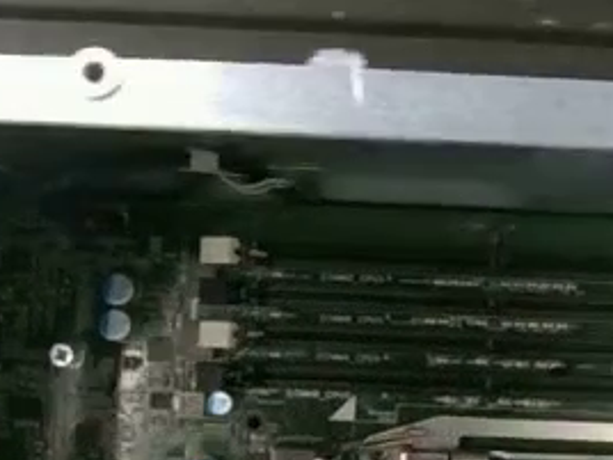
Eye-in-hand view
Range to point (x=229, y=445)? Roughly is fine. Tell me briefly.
I'd say 9 inches.
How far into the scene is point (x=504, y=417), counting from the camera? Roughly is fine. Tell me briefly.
It's 9 inches away.
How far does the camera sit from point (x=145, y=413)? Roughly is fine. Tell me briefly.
Around 9 inches.
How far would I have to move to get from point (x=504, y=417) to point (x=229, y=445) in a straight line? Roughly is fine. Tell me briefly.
It comes to 3 inches.
